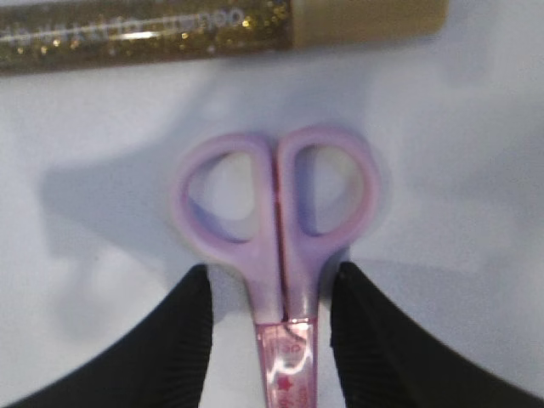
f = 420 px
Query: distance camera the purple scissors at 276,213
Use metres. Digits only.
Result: 0.110
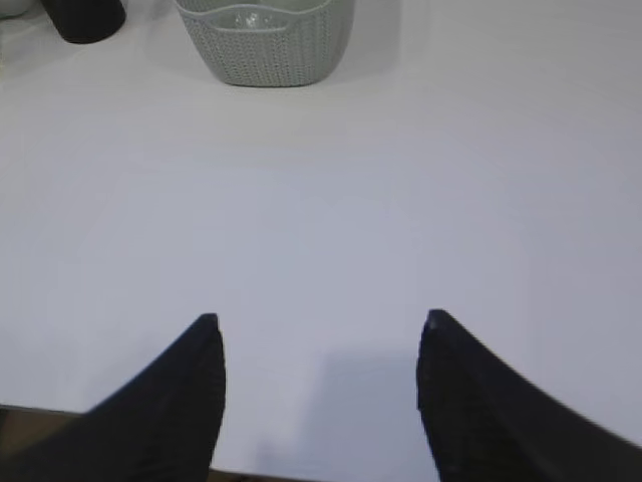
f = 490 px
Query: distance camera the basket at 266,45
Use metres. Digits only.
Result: 0.447
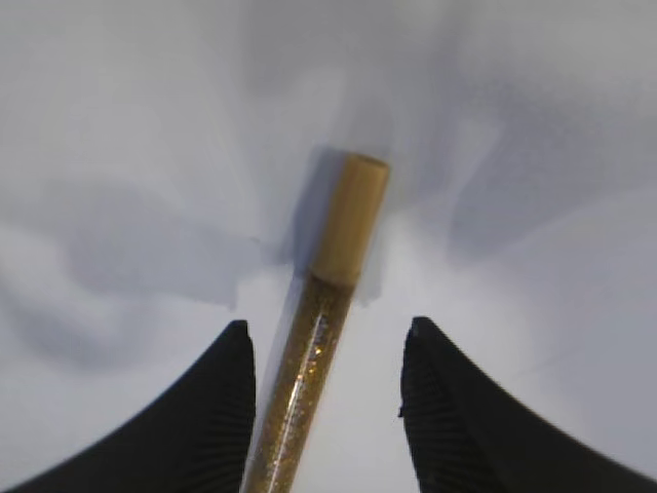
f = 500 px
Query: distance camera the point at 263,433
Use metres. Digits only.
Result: 0.158
